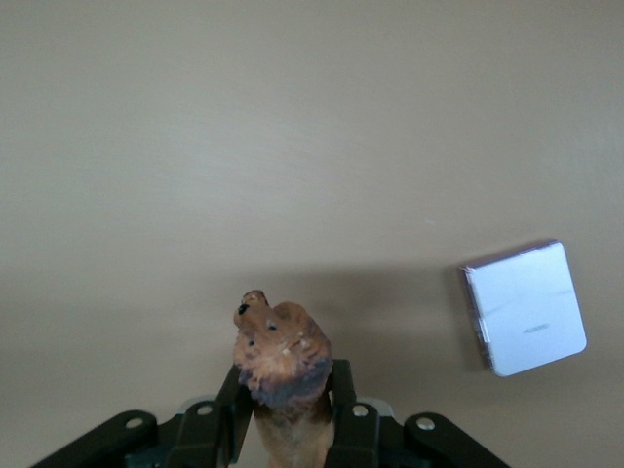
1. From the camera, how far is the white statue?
I can't spot any white statue.
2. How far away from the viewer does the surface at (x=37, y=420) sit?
Close to 286 millimetres.
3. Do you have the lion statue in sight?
Yes.
